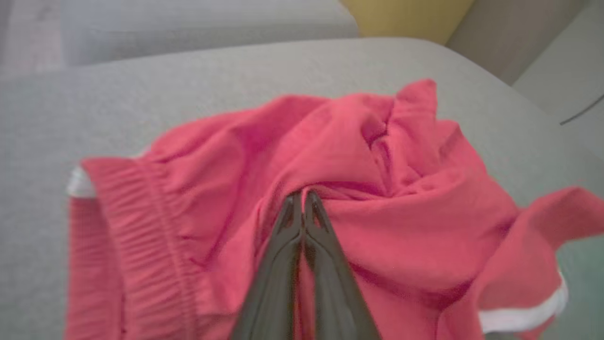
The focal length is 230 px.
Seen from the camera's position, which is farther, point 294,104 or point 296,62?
point 296,62

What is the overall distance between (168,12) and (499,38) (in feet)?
2.57

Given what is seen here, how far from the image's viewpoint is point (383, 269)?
98 millimetres

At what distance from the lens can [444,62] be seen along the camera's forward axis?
378 mm

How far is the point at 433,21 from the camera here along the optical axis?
59.5cm

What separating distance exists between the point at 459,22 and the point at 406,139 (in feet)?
2.58

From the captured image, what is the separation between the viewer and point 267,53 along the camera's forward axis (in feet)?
0.81

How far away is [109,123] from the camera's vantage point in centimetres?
14.3

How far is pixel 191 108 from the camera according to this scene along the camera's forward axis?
167 mm

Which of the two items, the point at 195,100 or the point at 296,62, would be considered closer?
the point at 195,100

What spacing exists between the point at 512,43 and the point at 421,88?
710 millimetres

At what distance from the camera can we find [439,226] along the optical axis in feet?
0.37

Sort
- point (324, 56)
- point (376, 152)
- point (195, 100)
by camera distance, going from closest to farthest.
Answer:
1. point (376, 152)
2. point (195, 100)
3. point (324, 56)

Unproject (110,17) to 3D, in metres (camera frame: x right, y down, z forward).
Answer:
(-0.262, -0.224, 0.297)

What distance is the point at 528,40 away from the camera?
54.9 cm

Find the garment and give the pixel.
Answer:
(377, 207)

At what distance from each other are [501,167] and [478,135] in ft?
0.15

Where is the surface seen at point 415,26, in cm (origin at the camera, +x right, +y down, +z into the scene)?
(28.9, -39.5, 57.5)
